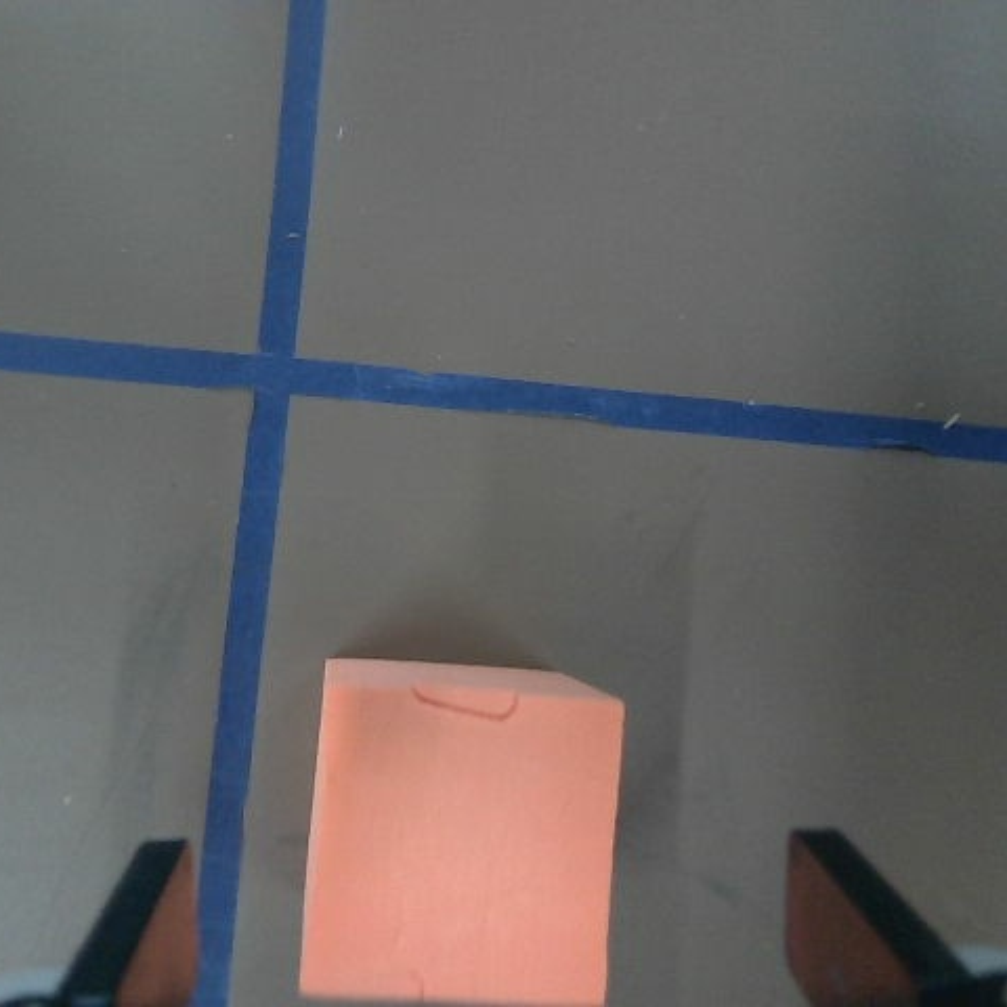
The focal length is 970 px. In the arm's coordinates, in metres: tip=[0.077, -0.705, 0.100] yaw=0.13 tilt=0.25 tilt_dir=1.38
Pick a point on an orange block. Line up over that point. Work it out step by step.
Orange block: at (464, 781)
Going straight down, the gripper lands at: (462, 824)
Offset right in the picture ≈ 0.000 m
Offset up in the picture ≈ 0.008 m
Picture right, in the arm's axes = (cos(yaw), sin(yaw)) = (cos(0.13), sin(0.13)) = (0.992, 0.130)
Picture up, in the arm's axes = (-sin(yaw), cos(yaw)) = (-0.130, 0.992)
Move = offset right × picture right + offset up × picture up = 0.000 × (0.992, 0.130) + 0.008 × (-0.130, 0.992) = (-0.001, 0.008) m
New position = tip + move = (0.077, -0.705) + (-0.001, 0.008) = (0.076, -0.697) m
Length of the move = √((-0.001)² + 0.008²) = 0.008 m
Lined up already (within 0.02 m)? 0.008 < 0.02, so yes
